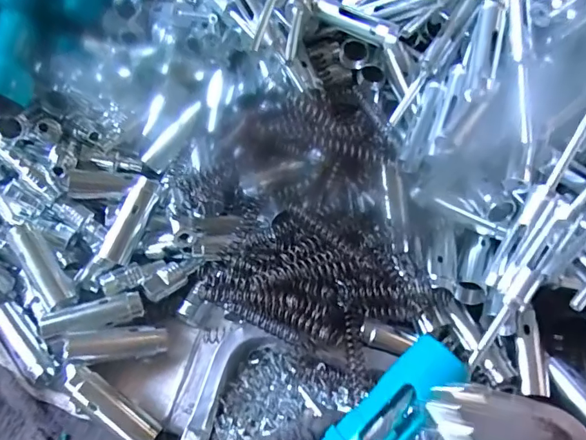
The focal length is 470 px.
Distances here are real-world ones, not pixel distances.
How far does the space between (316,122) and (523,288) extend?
189 mm

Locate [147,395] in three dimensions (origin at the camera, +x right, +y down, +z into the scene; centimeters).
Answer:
(-10.7, 12.9, 34.3)

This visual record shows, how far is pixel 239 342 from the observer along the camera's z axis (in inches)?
12.63

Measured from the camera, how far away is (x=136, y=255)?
0.379 m

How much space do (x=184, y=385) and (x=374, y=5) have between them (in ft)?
1.047

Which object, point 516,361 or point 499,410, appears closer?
point 499,410

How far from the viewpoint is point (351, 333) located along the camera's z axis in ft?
1.058

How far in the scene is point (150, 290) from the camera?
1.174 feet

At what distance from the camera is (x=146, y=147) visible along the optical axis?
1.314 ft

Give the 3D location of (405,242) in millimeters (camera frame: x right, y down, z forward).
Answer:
(87, 17, 361)

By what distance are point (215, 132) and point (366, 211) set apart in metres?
0.142

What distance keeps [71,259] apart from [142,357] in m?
0.109

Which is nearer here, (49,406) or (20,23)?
(49,406)

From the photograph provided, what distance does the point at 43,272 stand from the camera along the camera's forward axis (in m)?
0.355

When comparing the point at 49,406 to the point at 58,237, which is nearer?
the point at 49,406

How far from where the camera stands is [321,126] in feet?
1.196

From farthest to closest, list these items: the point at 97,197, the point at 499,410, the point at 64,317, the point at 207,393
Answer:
1. the point at 97,197
2. the point at 64,317
3. the point at 207,393
4. the point at 499,410

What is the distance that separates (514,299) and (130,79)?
1.142 ft

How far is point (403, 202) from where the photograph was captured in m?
0.356

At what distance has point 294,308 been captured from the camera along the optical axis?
34.5 centimetres

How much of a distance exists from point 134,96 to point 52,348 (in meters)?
0.213

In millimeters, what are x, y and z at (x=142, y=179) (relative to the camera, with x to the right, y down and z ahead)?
(-120, -32, 369)

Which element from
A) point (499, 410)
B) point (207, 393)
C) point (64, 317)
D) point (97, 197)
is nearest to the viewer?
point (499, 410)
